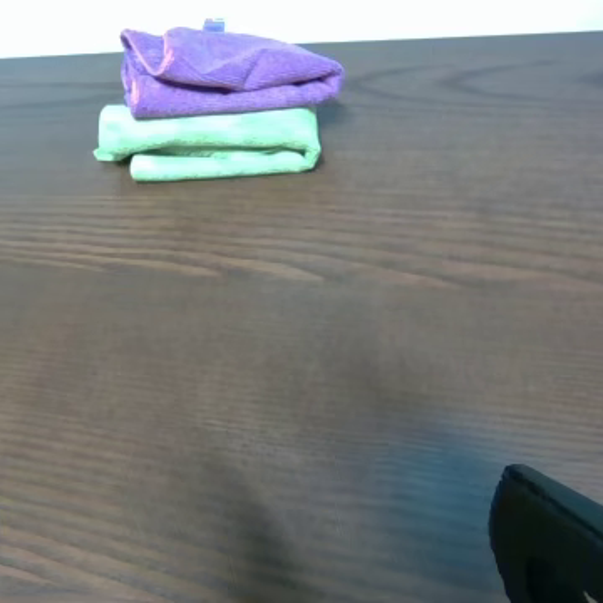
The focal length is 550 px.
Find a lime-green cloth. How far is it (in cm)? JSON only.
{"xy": [258, 143], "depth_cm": 38.3}
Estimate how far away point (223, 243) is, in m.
0.349
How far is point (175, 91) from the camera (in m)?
0.371
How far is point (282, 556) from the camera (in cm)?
21.2
